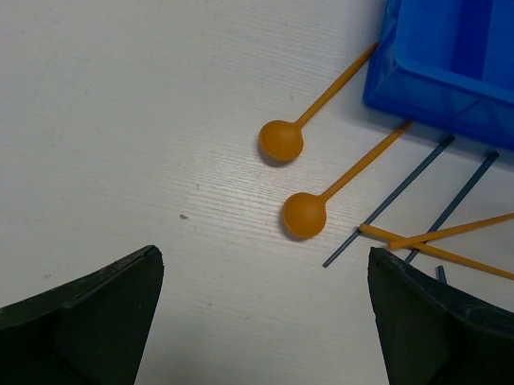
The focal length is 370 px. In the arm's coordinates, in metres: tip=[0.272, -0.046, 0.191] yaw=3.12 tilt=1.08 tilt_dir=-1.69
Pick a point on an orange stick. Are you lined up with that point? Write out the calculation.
Orange stick: pixel (407, 242)
Where the gripper would land if lowered vertically: (234, 270)
Offset right in the image ≈ 0.159 m
Offset up in the image ≈ 0.025 m
Image right, in the arm's axes = (cos(yaw), sin(yaw)) = (cos(3.12), sin(3.12)) = (-1.000, 0.022)
Image up, in the arm's axes = (-sin(yaw), cos(yaw)) = (-0.022, -1.000)
Move = offset right × image right + offset up × image up = 0.159 × (-1.000, 0.022) + 0.025 × (-0.022, -1.000) = (-0.160, -0.022) m
Target = tip + move = (0.272, -0.046) + (-0.160, -0.022) = (0.112, -0.068) m
Distance to move = √((-0.160)² + (-0.022)²) = 0.162 m
Lined up (within 0.02 m)? 0.162 ≥ 0.02, so no
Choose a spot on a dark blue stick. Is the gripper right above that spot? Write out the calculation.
Dark blue stick: pixel (449, 139)
Where the gripper would land if lowered vertically: (234, 270)
Offset right in the image ≈ 0.210 m
Offset up in the image ≈ 0.131 m
Image right, in the arm's axes = (cos(yaw), sin(yaw)) = (cos(3.12), sin(3.12)) = (-1.000, 0.022)
Image up, in the arm's axes = (-sin(yaw), cos(yaw)) = (-0.022, -1.000)
Move = offset right × image right + offset up × image up = 0.210 × (-1.000, 0.022) + 0.131 × (-0.022, -1.000) = (-0.213, -0.126) m
Target = tip + move = (0.272, -0.046) + (-0.213, -0.126) = (0.059, -0.172) m
Distance to move = √((-0.213)² + (-0.126)²) = 0.247 m
Lined up (within 0.02 m)? 0.247 ≥ 0.02, so no
